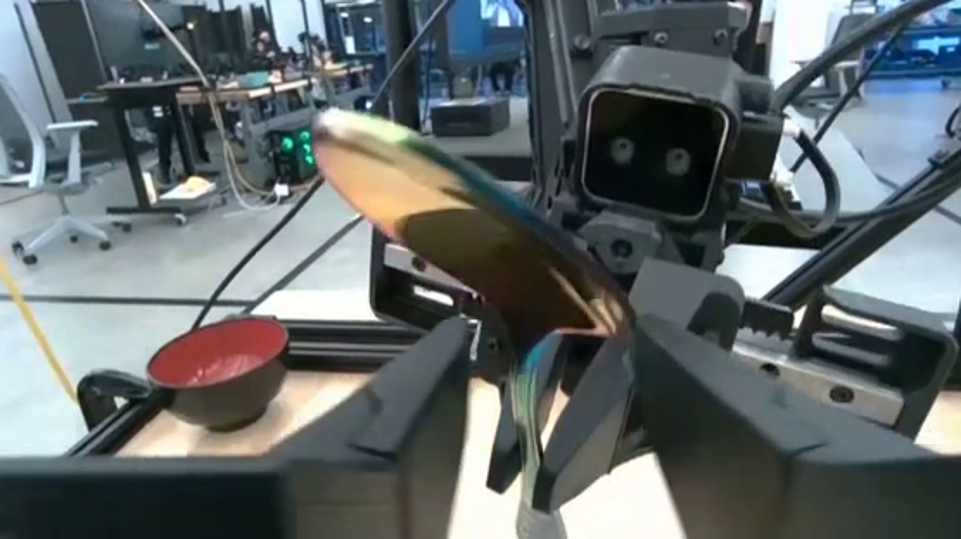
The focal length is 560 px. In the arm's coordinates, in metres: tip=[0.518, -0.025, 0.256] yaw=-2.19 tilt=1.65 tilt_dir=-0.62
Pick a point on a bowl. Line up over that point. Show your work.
Bowl: pixel (223, 401)
Where the gripper would land: (552, 491)
Error right in the image ≈ -0.243 m
Error up in the image ≈ 0.295 m
Image right, in the arm's axes = (cos(yaw), sin(yaw)) = (cos(-2.19), sin(-2.19)) = (-0.580, -0.814)
Image up, in the arm's axes = (-sin(yaw), cos(yaw)) = (0.814, -0.580)
Move = error right × image right + error up × image up = -0.243 × (-0.580, -0.814) + 0.295 × (0.814, -0.580) = (0.381, 0.027) m
Goal = tip + move = (0.518, -0.025) + (0.381, 0.027) = (0.899, 0.002) m
Length of the move = √(0.381² + 0.027²) = 0.382 m
Lined up before moving (within 0.02 m)? 0.382 ≥ 0.02, so no
